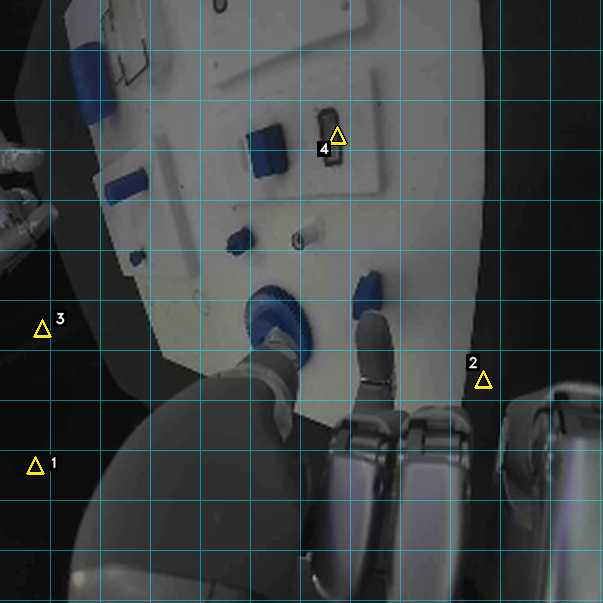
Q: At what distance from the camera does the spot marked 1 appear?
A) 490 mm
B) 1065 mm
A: B
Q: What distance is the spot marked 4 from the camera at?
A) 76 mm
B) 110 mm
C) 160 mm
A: C
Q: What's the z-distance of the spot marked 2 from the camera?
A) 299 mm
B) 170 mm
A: B
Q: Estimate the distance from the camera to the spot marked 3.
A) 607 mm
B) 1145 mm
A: B
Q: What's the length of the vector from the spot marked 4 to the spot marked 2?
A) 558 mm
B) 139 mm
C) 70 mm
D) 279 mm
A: B
